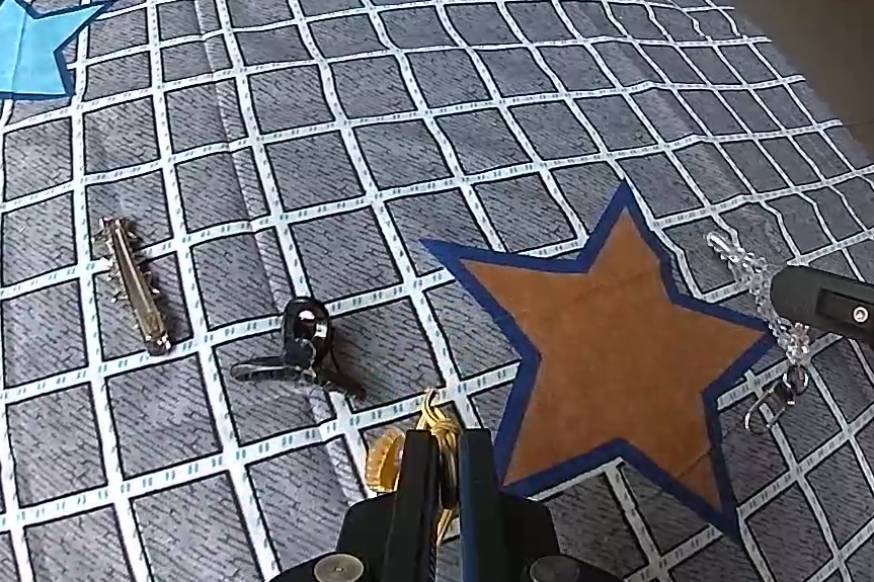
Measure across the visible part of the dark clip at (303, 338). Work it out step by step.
Physical size ~ 2.8 cm
Edges: (297, 383), (310, 298)
Size in the image = sqrt((310 - 297)**2 + (383 - 298)**2) = 86 px
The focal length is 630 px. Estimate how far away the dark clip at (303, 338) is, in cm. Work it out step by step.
Distance from the camera = focal length * physical size / size in the image = 630 * 2.8 / 86 = 20.5 cm
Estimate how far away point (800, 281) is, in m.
0.192
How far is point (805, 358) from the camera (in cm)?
24.7
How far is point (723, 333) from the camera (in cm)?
24.7
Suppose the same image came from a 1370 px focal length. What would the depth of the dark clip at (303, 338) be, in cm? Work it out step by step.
Distance from the camera = focal length * physical size / size in the image = 1370 * 2.8 / 86 = 44.6 cm
